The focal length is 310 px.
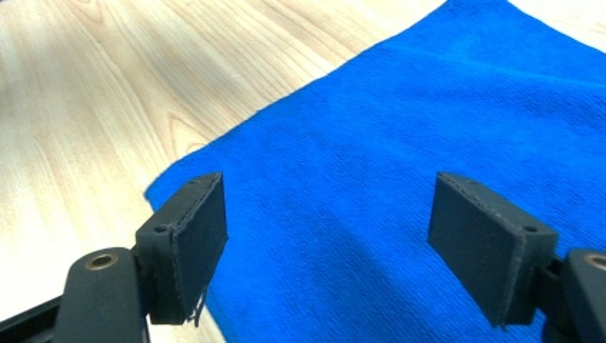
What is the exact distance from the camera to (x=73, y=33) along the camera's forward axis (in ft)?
0.852

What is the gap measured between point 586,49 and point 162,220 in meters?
0.280

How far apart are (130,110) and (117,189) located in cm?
6.1

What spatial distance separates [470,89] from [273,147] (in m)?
0.130

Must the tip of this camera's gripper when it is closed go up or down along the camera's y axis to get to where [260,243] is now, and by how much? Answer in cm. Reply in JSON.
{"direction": "down", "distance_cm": 2.9}

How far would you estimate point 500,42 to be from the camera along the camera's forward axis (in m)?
0.219

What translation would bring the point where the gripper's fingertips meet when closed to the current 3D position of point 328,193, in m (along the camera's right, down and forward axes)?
(0.005, 0.005, 0.053)

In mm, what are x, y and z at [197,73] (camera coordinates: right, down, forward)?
(-75, -70, 223)

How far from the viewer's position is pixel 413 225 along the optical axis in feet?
0.502

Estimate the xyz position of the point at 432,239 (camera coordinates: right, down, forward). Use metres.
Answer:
(0.043, 0.022, 0.102)

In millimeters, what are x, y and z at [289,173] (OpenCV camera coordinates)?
(-7, 1, 173)

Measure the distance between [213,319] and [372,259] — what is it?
77mm

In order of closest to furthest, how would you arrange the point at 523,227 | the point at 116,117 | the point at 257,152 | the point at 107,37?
the point at 523,227 → the point at 257,152 → the point at 116,117 → the point at 107,37

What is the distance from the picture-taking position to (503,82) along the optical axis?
19.6 centimetres

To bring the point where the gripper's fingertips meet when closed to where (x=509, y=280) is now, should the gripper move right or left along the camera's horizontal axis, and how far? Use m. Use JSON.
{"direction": "right", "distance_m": 0.037}

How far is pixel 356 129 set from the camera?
185 mm

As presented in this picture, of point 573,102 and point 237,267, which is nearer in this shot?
point 237,267

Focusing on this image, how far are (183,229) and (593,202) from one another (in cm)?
18.8

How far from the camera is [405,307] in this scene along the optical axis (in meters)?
0.135

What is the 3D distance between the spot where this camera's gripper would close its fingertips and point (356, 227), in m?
0.051

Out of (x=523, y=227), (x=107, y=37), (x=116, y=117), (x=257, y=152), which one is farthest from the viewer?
(x=107, y=37)

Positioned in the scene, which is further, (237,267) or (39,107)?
(39,107)

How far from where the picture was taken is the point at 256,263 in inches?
5.82

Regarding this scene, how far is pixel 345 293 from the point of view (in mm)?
139

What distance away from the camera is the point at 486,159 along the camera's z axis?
168mm

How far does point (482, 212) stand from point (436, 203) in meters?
0.021
